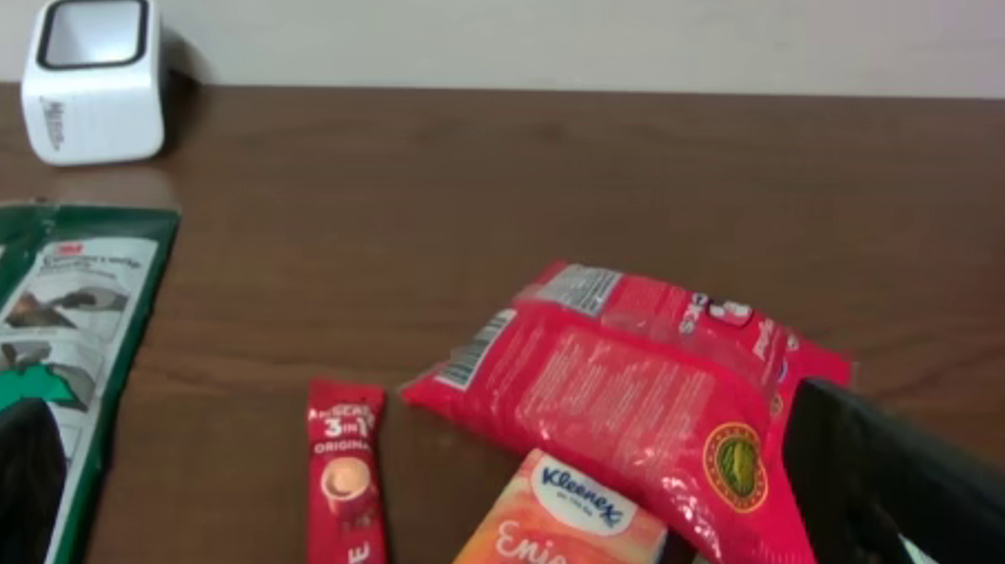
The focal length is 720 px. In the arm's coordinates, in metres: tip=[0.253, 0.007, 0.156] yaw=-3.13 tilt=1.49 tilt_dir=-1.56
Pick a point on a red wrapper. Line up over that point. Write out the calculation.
Red wrapper: pixel (338, 536)
Spot straight below the gripper: below the picture
Offset right in the picture ≈ -0.025 m
Offset up in the picture ≈ 0.095 m
Picture right, in the arm's axes = (cos(yaw), sin(yaw)) = (cos(-3.13), sin(-3.13)) = (-1.000, -0.012)
Picture up, in the arm's axes = (-sin(yaw), cos(yaw)) = (0.012, -1.000)
Move = offset right × picture right + offset up × picture up = -0.025 × (-1.000, -0.012) + 0.095 × (0.012, -1.000) = (0.026, -0.095) m
Goal = tip + move = (0.253, 0.007) + (0.026, -0.095) = (0.279, -0.088) m
Distance to move = √(0.026² + (-0.095)²) = 0.098 m
Lined up to begin with (within 0.02 m)? 0.098 ≥ 0.02, so no
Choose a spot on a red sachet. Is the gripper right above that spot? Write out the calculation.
Red sachet: pixel (628, 374)
Spot straight below the gripper: below the picture
Offset right in the picture ≈ 0.084 m
Offset up in the picture ≈ 0.141 m
Picture right, in the arm's axes = (cos(yaw), sin(yaw)) = (cos(-3.13), sin(-3.13)) = (-1.000, -0.012)
Picture up, in the arm's axes = (-sin(yaw), cos(yaw)) = (0.012, -1.000)
Move = offset right × picture right + offset up × picture up = 0.084 × (-1.000, -0.012) + 0.141 × (0.012, -1.000) = (-0.082, -0.142) m
Goal = tip + move = (0.253, 0.007) + (-0.082, -0.142) = (0.171, -0.135) m
Distance to move = √((-0.082)² + (-0.142)²) = 0.164 m
Lined up (within 0.02 m)? 0.164 ≥ 0.02, so no
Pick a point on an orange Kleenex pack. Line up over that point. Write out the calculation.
Orange Kleenex pack: pixel (564, 538)
Spot straight below the gripper: below the picture
Offset right in the picture ≈ 0.050 m
Offset up in the picture ≈ 0.082 m
Picture right, in the arm's axes = (cos(yaw), sin(yaw)) = (cos(-3.13), sin(-3.13)) = (-1.000, -0.012)
Picture up, in the arm's axes = (-sin(yaw), cos(yaw)) = (0.012, -1.000)
Move = offset right × picture right + offset up × picture up = 0.050 × (-1.000, -0.012) + 0.082 × (0.012, -1.000) = (-0.049, -0.083) m
Goal = tip + move = (0.253, 0.007) + (-0.049, -0.083) = (0.204, -0.076) m
Distance to move = √((-0.049)² + (-0.083)²) = 0.096 m
Lined up to begin with (within 0.02 m)? 0.096 ≥ 0.02, so no
